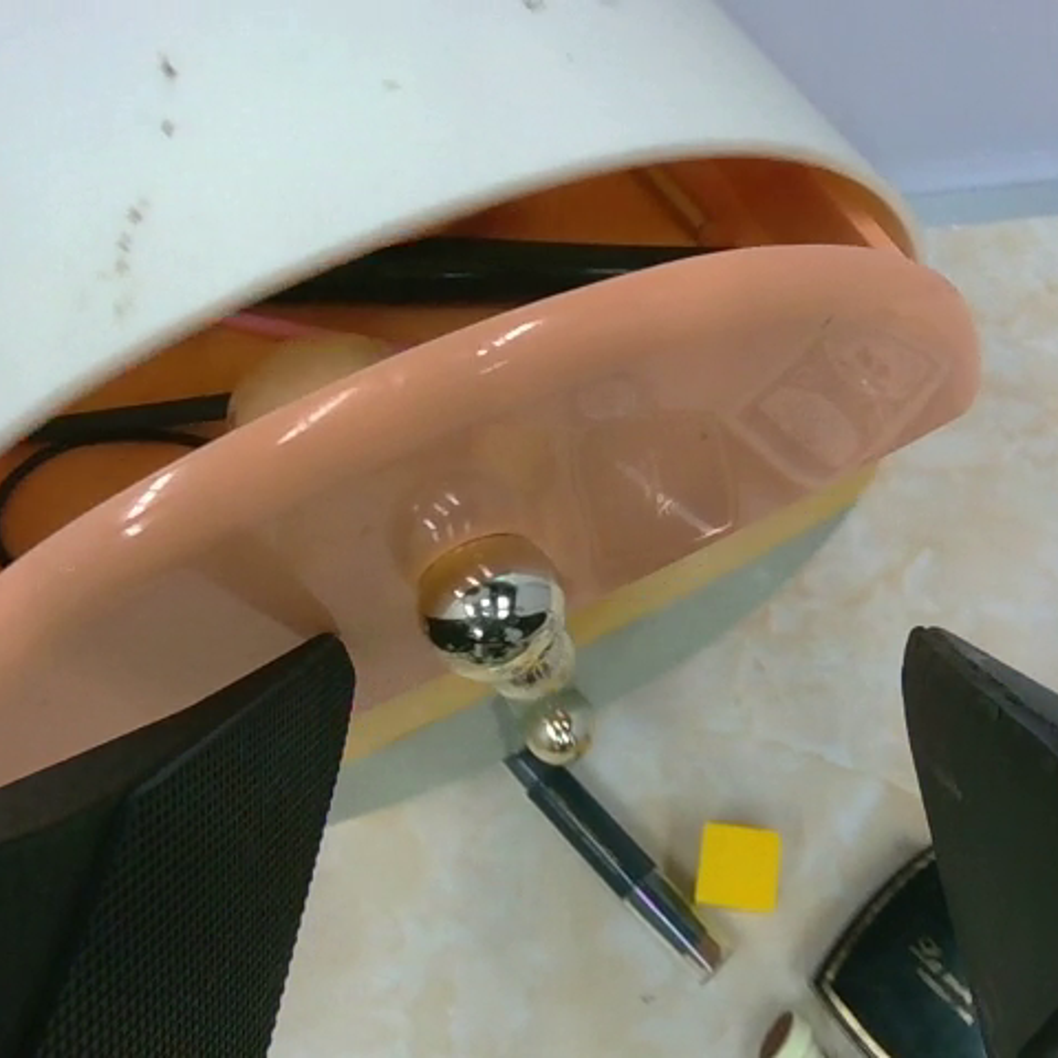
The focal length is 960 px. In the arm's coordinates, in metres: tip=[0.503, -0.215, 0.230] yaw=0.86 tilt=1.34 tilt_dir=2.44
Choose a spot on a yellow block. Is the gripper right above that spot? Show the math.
Yellow block: pixel (737, 880)
Going straight down, the gripper lands at: (646, 847)
Error right in the image ≈ 0.030 m
Error up in the image ≈ -0.013 m
Image right, in the arm's axes = (cos(yaw), sin(yaw)) = (cos(0.86), sin(0.86)) = (0.652, 0.758)
Image up, in the arm's axes = (-sin(yaw), cos(yaw)) = (-0.758, 0.652)
Move = error right × image right + error up × image up = 0.030 × (0.652, 0.758) + (-0.013) × (-0.758, 0.652) = (0.029, 0.014) m
Goal = tip + move = (0.503, -0.215) + (0.029, 0.014) = (0.532, -0.201) m
Length of the move = √(0.029² + 0.014²) = 0.032 m
Lined up (within 0.02 m)? 0.032 ≥ 0.02, so no
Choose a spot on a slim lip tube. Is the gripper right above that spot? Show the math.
Slim lip tube: pixel (600, 838)
Going straight down, the gripper lands at: (646, 847)
Error right in the image ≈ -0.015 m
Error up in the image ≈ 0.002 m
Image right, in the arm's axes = (cos(yaw), sin(yaw)) = (cos(0.86), sin(0.86)) = (0.652, 0.758)
Image up, in the arm's axes = (-sin(yaw), cos(yaw)) = (-0.758, 0.652)
Move = error right × image right + error up × image up = -0.015 × (0.652, 0.758) + 0.002 × (-0.758, 0.652) = (-0.011, -0.010) m
Goal = tip + move = (0.503, -0.215) + (-0.011, -0.010) = (0.492, -0.225) m
Length of the move = √((-0.011)² + (-0.010)²) = 0.015 m
Lined up (within 0.02 m)? 0.015 < 0.02, so yes
